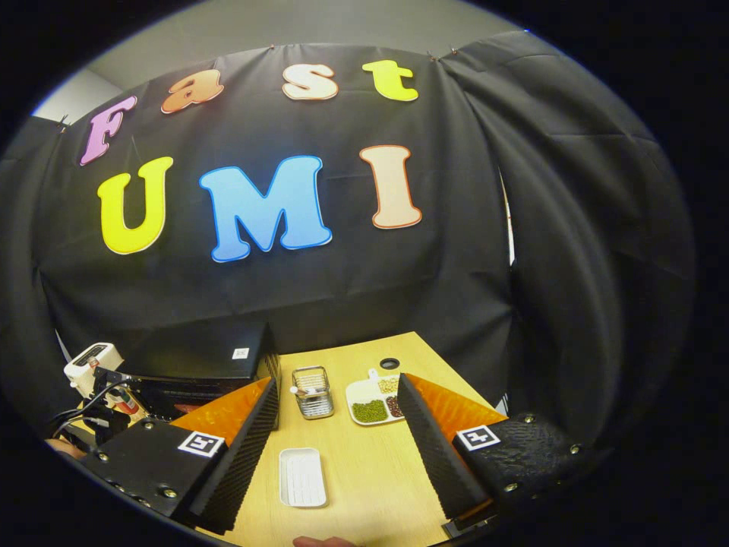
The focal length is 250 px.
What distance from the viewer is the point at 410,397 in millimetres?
113

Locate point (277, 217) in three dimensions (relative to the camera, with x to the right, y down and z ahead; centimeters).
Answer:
(-23.4, -17.6, 61.8)

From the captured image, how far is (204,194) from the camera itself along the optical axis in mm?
536

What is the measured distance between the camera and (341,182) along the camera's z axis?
65.3cm

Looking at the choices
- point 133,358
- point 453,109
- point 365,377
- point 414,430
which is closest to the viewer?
point 414,430

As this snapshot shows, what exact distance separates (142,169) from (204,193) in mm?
265

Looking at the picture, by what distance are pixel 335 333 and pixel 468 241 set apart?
553mm

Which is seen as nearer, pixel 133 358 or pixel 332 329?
pixel 133 358

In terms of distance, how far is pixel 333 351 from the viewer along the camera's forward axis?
701 millimetres

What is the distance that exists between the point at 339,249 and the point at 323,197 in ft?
0.573

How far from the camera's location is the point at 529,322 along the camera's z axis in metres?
0.676

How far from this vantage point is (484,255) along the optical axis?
75.8 centimetres

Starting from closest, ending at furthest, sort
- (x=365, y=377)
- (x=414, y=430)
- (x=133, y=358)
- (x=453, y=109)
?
(x=414, y=430) < (x=133, y=358) < (x=365, y=377) < (x=453, y=109)

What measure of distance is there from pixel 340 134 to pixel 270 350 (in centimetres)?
71.3

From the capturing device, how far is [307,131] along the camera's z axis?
593 mm

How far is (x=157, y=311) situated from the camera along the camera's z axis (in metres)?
0.540

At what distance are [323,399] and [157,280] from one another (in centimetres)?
60.9

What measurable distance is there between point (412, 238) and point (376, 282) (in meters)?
0.195

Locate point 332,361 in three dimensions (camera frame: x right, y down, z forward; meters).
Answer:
(-0.087, 0.285, 0.649)

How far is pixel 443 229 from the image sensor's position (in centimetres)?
75.6

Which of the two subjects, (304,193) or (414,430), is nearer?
(414,430)

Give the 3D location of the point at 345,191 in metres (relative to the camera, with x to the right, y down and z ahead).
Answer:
(-0.050, -0.269, 0.661)

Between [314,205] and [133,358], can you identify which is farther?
[314,205]
